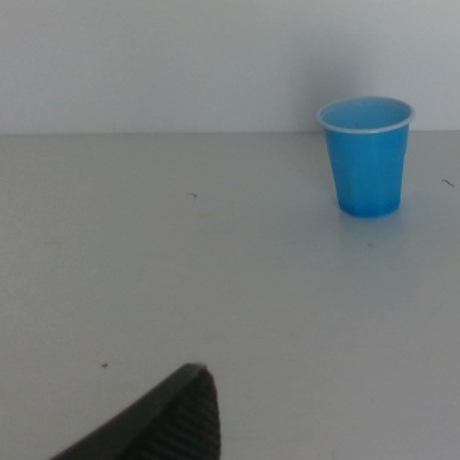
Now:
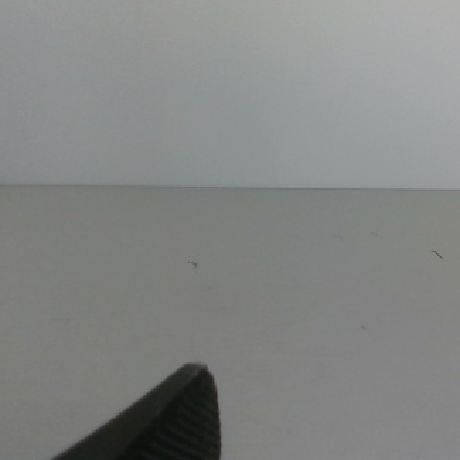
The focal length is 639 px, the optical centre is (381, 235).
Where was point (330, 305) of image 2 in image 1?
[333, 226]
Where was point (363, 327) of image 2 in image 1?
[367, 244]
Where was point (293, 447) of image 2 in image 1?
[292, 347]
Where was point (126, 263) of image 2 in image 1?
[121, 195]
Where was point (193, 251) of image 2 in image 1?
[190, 184]
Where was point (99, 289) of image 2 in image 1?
[92, 216]
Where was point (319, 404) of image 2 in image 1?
[320, 309]
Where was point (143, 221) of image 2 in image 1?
[140, 160]
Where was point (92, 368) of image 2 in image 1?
[80, 282]
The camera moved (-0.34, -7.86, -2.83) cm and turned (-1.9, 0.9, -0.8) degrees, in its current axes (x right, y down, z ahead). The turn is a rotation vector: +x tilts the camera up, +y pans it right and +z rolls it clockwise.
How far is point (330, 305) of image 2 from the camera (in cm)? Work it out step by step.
Match in image 1: (333, 226)
Lens distortion: small
Corrected for the turn = (333, 226) rotated by (1.9, -0.9, 0.8) degrees = (323, 204)
Disparity in y = 204 - 305 = -101 px
Pixels from centre = 204 - 235 = -31 px
Depth = (focal length * move down - pixels from centre * move ahead) / disparity = (639 * (-7.86) - (-31) * (-2.83)) / (-101) = (-5022.54 - 87.73) / (-101) = -5110.27 / (-101) = 50.6 cm
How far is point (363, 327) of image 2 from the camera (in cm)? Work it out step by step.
Match in image 1: (367, 244)
Lens distortion: small
Corrected for the turn = (367, 244) rotated by (1.9, -0.9, 0.8) degrees = (357, 223)
Disparity in y = 223 - 327 = -104 px
Pixels from centre = 223 - 235 = -12 px
Depth = (focal length * move down - pixels from centre * move ahead) / disparity = (639 * (-7.86) - (-12) * (-2.83)) / (-104) = (-5022.54 - 33.96) / (-104) = -5056.5 / (-104) = 48.6 cm
